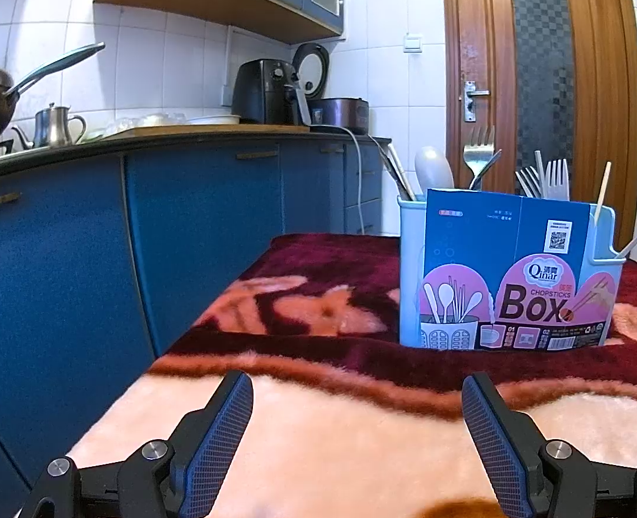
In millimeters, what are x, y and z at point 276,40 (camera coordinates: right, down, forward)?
(-234, -1065, 1540)

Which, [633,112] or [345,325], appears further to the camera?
[633,112]

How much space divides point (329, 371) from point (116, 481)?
18.2 cm

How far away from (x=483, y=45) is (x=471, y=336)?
1475 millimetres

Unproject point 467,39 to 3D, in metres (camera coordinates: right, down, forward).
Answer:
(0.595, -0.945, 1.244)

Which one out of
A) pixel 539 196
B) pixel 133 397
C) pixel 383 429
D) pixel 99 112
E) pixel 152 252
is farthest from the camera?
pixel 99 112

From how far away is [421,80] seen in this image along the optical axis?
141.8 centimetres

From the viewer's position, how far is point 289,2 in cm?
113.1

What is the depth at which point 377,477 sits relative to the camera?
0.15 m

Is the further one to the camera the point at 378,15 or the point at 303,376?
the point at 378,15

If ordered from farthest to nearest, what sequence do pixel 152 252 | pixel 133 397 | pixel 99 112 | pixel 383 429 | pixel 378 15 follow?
pixel 378 15 → pixel 99 112 → pixel 152 252 → pixel 133 397 → pixel 383 429

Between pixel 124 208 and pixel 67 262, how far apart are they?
144mm

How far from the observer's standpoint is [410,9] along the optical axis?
4.372 ft

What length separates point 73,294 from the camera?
0.51 m

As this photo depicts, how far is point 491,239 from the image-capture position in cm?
22.4

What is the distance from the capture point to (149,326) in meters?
0.65

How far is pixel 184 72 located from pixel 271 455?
53.94 inches

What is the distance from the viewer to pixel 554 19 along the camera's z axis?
3.374 feet

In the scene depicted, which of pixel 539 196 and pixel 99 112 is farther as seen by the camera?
pixel 99 112

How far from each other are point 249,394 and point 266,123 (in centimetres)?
118.0

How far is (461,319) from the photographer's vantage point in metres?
0.24

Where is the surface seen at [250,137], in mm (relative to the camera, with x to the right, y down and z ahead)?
(-168, -291, 830)

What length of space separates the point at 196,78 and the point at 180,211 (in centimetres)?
81.8
